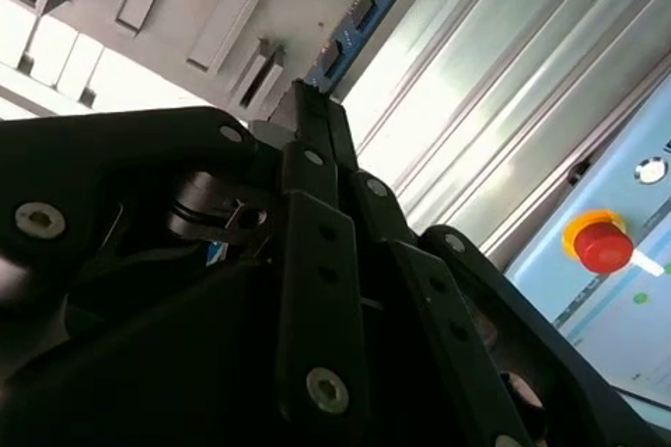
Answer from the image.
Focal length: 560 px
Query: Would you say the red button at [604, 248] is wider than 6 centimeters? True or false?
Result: False.
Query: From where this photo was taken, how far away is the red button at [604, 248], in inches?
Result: 12.3
